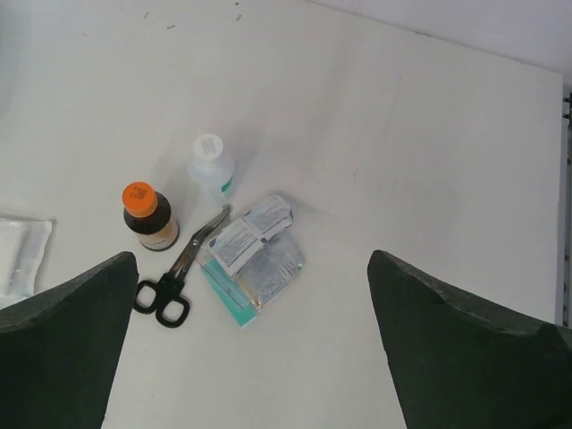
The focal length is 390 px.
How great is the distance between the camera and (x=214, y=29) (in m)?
0.535

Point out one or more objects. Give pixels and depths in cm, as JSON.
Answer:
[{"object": "small white bottle", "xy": [211, 168], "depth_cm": 35.9}, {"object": "orange cap", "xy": [139, 197], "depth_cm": 32.5}]

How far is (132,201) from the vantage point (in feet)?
1.059

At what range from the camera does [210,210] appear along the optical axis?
43.3 centimetres

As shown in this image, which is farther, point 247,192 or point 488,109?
point 488,109

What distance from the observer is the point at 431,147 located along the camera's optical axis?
0.500 meters

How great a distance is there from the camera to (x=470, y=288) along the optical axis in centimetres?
43.6

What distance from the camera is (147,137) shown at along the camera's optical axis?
0.459m

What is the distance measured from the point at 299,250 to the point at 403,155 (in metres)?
0.185

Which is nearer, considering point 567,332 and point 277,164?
point 567,332

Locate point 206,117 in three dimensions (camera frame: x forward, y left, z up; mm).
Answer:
(479, 102, 122)

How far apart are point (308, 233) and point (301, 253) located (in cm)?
2.5

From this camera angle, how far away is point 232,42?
530mm

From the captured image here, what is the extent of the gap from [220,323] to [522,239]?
1.182ft

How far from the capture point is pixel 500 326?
8.2 centimetres

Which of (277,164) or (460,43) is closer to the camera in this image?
(277,164)

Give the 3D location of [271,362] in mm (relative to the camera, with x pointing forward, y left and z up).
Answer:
(380, 15, -147)

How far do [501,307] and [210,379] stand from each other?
32.9cm
